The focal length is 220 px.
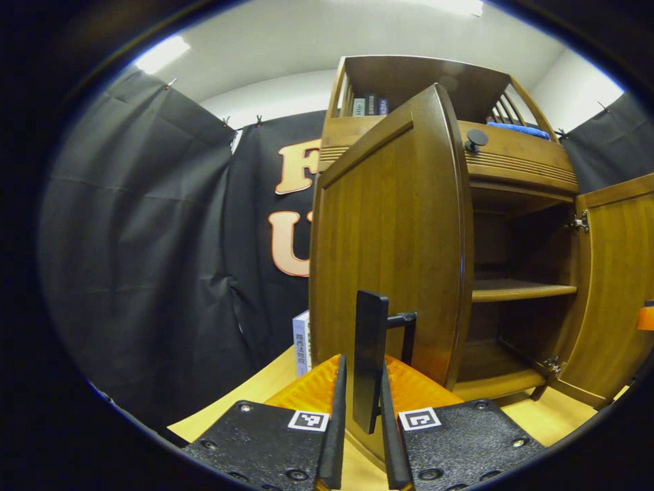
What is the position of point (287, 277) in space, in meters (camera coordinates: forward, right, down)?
(0.783, -0.146, 0.133)

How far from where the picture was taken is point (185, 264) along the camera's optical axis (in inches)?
27.20

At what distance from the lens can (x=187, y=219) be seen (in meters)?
0.700

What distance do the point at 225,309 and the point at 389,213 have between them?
804 millimetres

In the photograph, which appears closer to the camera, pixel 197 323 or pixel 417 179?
pixel 417 179

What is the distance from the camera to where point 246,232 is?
2.672 ft

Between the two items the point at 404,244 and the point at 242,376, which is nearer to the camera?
the point at 404,244

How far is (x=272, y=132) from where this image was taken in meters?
0.810

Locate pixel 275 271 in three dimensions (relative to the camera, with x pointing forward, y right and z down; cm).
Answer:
(79.0, -19.3, 10.9)

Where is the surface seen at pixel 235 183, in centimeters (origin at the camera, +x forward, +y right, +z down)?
(82.9, -39.3, -28.9)

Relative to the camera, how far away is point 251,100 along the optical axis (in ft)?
3.102

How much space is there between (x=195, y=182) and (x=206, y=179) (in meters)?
0.055

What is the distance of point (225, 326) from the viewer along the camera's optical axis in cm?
73.7

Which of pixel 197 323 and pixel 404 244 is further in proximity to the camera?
pixel 197 323

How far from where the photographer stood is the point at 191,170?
70.3cm

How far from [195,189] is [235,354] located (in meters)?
0.749

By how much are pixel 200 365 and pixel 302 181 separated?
90.4 centimetres

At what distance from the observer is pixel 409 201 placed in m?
0.139

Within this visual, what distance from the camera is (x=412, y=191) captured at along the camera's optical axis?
0.452ft

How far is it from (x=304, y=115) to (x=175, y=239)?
0.754m

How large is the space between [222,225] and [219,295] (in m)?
0.316
